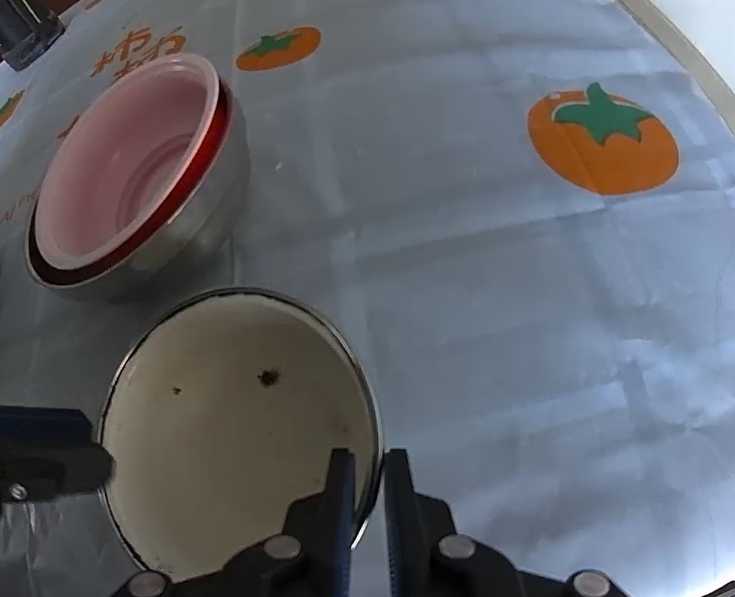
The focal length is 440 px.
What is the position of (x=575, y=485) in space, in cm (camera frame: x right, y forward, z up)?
(7.8, 13.8, -6.7)

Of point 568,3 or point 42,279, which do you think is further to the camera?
point 568,3

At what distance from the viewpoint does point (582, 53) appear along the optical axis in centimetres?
22.6

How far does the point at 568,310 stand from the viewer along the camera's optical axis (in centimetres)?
16.6

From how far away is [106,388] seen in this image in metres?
0.195

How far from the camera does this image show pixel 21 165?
12.77 inches

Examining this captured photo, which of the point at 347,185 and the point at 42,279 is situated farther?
the point at 347,185

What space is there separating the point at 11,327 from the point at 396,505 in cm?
29.9

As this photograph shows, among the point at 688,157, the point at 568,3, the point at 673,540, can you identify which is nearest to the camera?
the point at 673,540

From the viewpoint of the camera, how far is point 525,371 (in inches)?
6.28

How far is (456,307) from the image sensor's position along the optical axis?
176mm

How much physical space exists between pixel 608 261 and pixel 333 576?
0.544 ft

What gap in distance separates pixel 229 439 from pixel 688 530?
18.7 centimetres

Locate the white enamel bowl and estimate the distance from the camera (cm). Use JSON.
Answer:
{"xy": [233, 428], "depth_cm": 15.8}

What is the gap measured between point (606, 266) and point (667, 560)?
4.93 inches

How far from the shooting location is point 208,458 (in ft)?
0.502

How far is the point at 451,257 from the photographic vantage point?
185mm

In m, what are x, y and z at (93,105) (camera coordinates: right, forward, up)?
(-0.149, 0.190, 0.112)

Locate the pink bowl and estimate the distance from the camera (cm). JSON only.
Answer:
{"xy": [135, 157], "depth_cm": 21.7}
